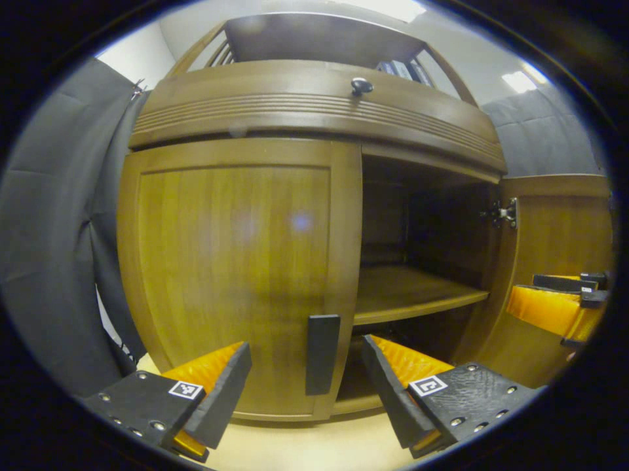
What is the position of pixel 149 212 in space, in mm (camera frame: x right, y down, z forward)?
(-174, -29, 170)

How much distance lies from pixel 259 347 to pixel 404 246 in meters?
0.55

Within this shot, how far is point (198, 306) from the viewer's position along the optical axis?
191 millimetres

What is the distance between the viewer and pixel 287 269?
0.670 feet

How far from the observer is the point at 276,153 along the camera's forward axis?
0.621 ft

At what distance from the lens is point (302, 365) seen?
22.1 cm

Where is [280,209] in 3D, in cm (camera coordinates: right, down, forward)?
(-3.2, -2.8, 19.7)

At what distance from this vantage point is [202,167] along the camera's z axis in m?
0.18

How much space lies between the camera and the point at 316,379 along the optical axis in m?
0.19

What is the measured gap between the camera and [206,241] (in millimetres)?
186

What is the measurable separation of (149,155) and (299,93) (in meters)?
0.18

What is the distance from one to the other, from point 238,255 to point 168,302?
0.11 meters

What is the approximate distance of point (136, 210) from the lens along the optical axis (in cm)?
16.7

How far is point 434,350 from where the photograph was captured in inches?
15.65

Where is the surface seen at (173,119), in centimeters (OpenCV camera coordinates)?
(-15.6, -15.1, 16.0)

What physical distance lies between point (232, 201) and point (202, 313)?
0.465 feet

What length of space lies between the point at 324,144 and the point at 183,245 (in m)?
0.18

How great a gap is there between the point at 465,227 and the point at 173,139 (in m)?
0.51
